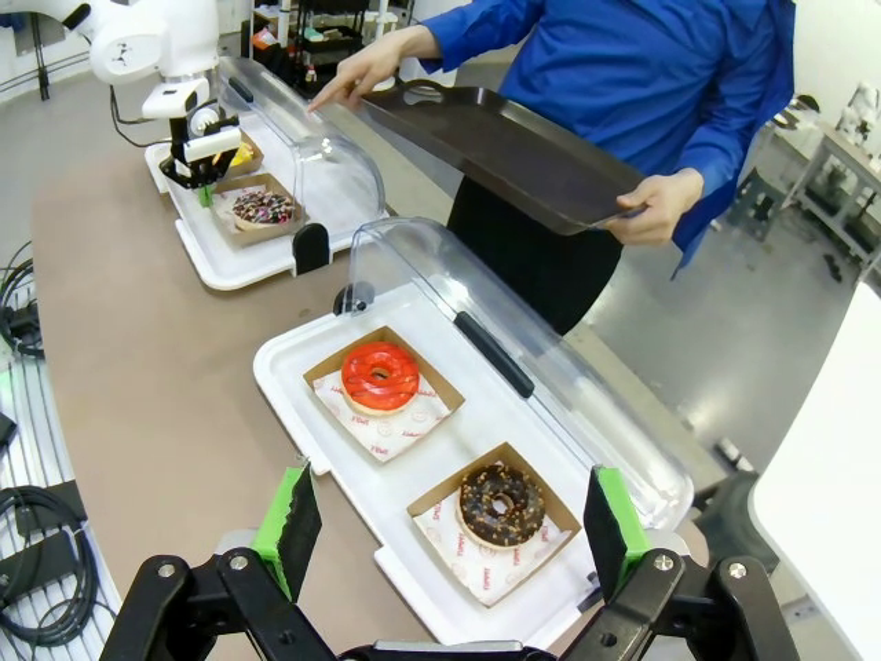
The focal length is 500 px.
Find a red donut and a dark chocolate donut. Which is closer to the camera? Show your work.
Red donut: pixel (380, 375), depth ≈ 56.9 cm
Dark chocolate donut: pixel (490, 485), depth ≈ 50.6 cm
Depths: 50.6 < 56.9
Closer: dark chocolate donut
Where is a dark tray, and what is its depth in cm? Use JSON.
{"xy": [558, 178], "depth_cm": 60.9}
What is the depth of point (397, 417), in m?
0.559
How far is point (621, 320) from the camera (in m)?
2.155
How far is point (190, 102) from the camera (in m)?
0.534
